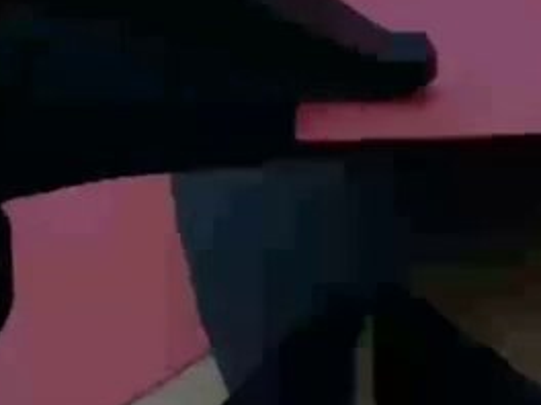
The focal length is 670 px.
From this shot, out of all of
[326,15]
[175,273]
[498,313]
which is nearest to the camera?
[326,15]

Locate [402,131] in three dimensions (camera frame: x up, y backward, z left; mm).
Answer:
(10, -93, -19)

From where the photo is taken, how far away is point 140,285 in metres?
0.237

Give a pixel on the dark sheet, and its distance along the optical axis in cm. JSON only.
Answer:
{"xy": [255, 264], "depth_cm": 19.5}

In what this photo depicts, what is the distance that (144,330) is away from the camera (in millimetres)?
227

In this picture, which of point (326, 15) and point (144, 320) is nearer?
point (326, 15)

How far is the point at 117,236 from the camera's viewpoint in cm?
25.7

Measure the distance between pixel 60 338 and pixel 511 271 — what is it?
189mm

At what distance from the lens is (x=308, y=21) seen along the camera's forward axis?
8.2 cm

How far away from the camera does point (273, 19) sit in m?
0.078

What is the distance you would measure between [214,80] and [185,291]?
0.138m

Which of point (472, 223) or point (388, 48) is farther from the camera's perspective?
point (472, 223)

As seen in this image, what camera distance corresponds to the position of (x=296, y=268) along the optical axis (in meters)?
0.183

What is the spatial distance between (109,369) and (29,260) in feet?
0.310

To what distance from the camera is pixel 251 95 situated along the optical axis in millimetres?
91

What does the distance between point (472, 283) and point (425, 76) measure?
0.213 ft

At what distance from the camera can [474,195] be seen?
0.491 ft

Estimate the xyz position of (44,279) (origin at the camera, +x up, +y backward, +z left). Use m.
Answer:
(-0.033, -0.291, 0.097)
